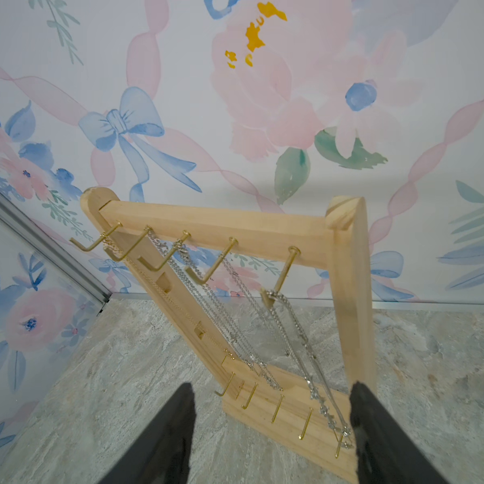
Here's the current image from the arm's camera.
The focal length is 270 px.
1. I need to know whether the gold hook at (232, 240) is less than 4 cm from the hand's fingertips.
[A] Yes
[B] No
[B] No
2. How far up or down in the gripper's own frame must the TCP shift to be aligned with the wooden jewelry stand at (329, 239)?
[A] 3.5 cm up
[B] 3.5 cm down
[A] 3.5 cm up
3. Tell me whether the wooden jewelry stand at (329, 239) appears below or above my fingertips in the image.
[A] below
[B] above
[B] above
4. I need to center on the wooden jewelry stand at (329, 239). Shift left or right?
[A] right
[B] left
[A] right
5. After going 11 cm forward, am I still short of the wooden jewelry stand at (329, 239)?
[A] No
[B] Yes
[A] No
